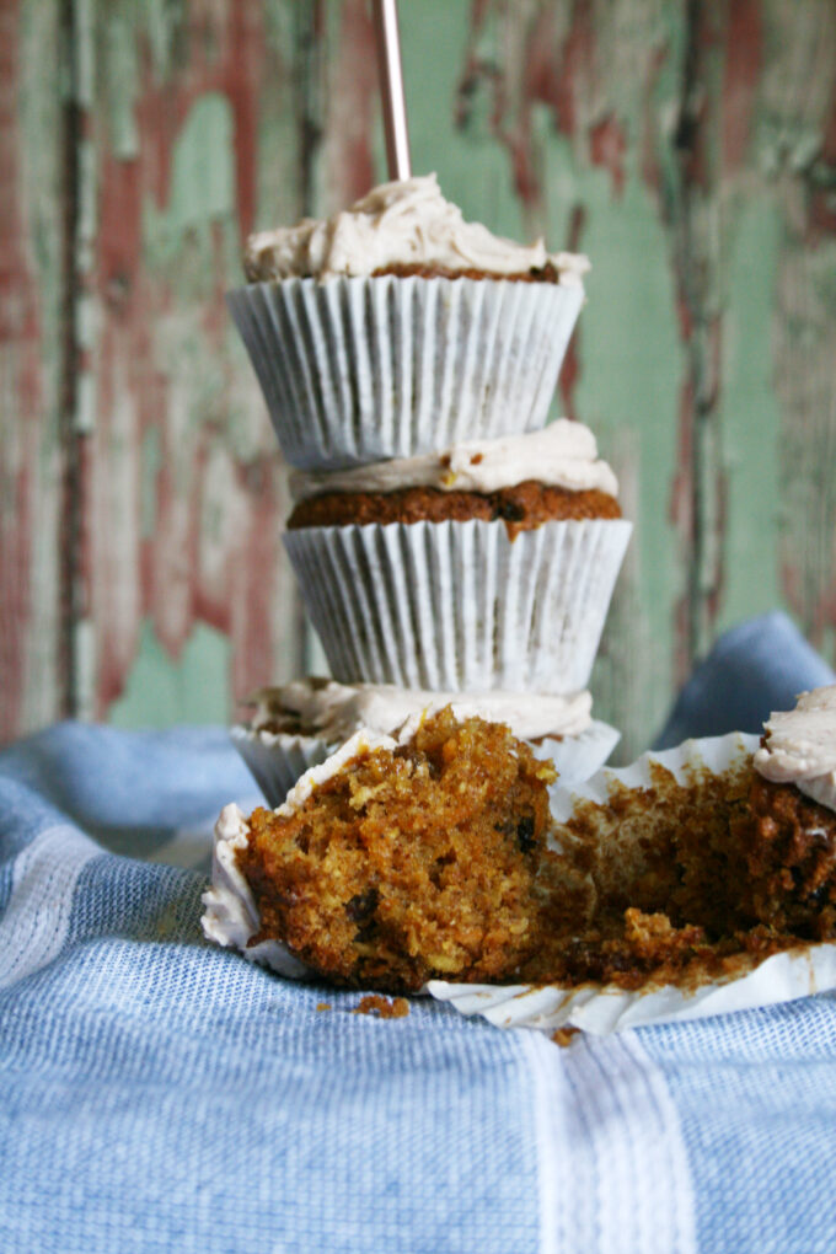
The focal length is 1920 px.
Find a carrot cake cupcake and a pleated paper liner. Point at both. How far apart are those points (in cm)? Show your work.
Carrot cake cupcake: at (401, 327), depth ~ 36.4 cm
Pleated paper liner: at (314, 750), depth ~ 37.0 cm
Offset across the image ~ 8.2 cm
Depth offset = 37.0 - 36.4 = 0.6 cm
Total distance = sqrt(offset across the image**2 + depth offset**2) = sqrt(8.2**2 + 0.6**2) = 8.2 cm
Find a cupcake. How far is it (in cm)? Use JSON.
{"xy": [382, 709], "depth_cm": 36.6}
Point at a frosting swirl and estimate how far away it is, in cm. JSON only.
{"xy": [397, 240], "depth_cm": 36.5}
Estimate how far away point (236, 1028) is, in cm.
29.0
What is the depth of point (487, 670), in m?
0.38
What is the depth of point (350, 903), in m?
0.30
